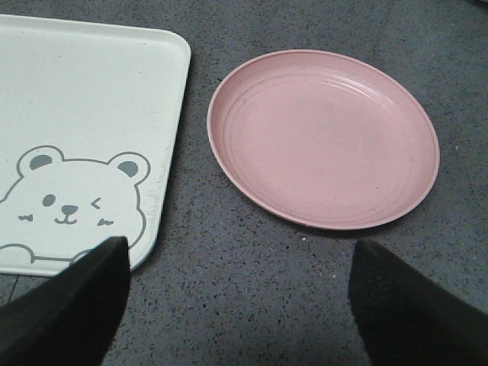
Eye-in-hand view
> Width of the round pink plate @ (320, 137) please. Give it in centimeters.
19.4 cm, roughly.
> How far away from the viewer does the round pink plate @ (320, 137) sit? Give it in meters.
0.348 m from the camera.
